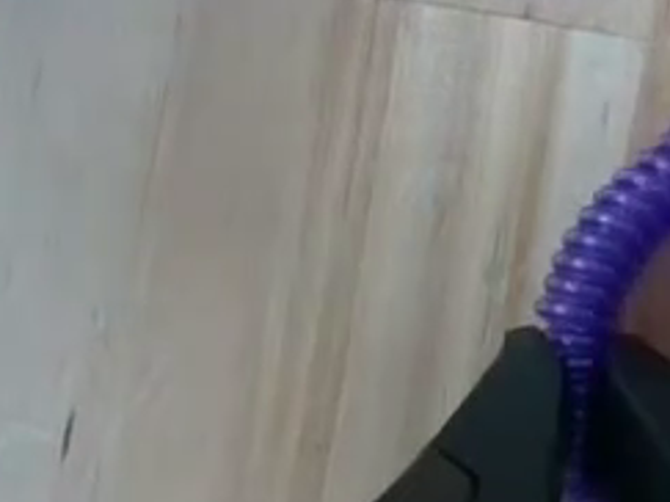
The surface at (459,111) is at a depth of 8.5 centimeters.
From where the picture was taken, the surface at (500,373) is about 8.5 centimeters away.
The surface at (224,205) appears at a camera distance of 9.3 centimeters.
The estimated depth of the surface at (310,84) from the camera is 8.9 centimeters.
